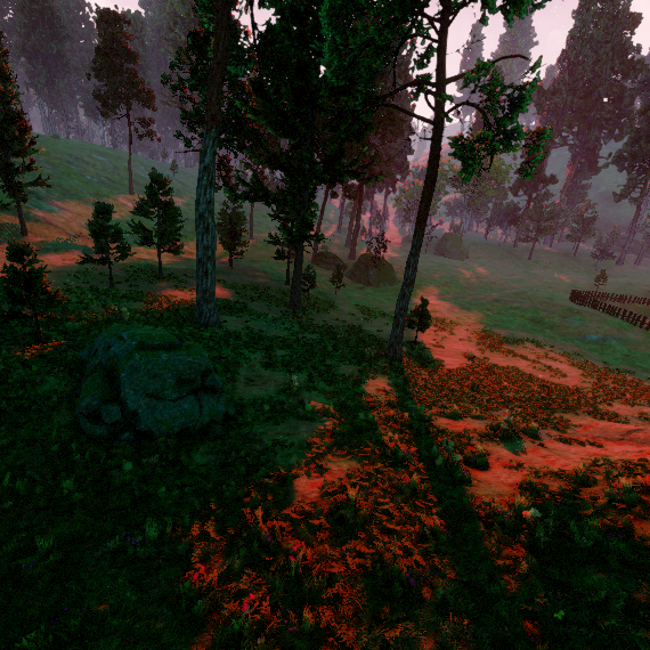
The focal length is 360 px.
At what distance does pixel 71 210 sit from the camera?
45.6m

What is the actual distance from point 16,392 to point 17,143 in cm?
3451

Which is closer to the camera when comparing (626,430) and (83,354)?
(83,354)

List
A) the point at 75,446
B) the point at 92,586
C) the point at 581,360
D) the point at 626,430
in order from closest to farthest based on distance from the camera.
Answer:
the point at 92,586
the point at 75,446
the point at 626,430
the point at 581,360

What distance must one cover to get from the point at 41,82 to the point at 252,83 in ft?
270

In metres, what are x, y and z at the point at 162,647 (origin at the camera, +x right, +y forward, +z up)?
(-1.86, 4.04, -3.69)

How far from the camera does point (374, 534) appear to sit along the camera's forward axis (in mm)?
5808

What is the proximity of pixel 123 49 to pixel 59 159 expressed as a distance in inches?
837

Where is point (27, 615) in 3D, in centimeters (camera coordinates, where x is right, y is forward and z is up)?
(-369, 438, -361)

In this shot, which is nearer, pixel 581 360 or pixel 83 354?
pixel 83 354

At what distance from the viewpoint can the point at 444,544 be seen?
5549mm

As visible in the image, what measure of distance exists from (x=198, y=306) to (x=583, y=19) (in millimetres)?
109061

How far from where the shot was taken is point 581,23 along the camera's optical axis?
82.2 m

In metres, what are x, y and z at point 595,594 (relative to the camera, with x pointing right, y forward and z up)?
(3.35, 4.45, -3.34)

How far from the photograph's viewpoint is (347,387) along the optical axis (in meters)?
15.4

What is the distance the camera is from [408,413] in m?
12.5

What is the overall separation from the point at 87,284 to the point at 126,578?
28264mm

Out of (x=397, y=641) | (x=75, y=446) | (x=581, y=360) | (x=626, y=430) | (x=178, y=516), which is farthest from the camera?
(x=581, y=360)

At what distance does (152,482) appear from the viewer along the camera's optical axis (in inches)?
296

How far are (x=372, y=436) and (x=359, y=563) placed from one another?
207 inches

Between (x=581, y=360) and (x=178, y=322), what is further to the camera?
(x=581, y=360)

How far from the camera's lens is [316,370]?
16907 millimetres

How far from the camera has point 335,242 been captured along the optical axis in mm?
76426
